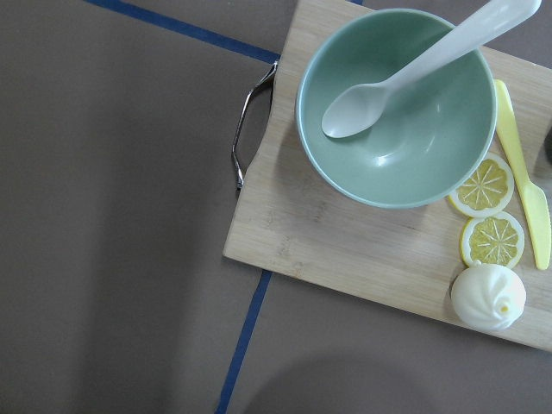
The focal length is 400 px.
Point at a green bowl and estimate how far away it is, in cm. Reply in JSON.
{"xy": [429, 140], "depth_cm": 31.5}
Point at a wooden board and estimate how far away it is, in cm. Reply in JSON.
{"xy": [296, 228], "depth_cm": 35.0}
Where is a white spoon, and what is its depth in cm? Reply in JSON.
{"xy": [357, 108], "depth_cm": 30.8}
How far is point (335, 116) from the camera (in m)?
0.314
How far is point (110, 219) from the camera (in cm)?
35.3
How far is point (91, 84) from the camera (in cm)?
34.4
